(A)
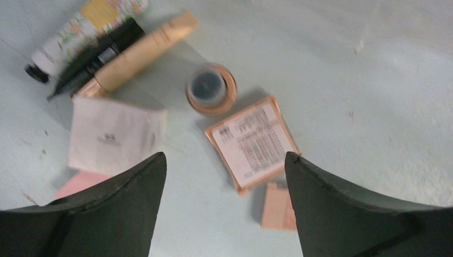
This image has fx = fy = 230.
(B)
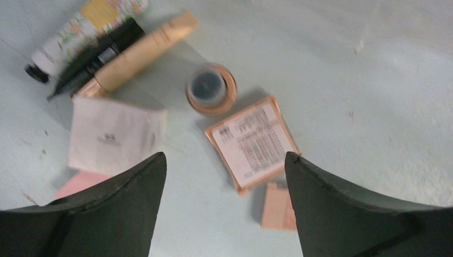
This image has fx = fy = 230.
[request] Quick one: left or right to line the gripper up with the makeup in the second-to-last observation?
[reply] left
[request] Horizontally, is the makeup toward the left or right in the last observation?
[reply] left
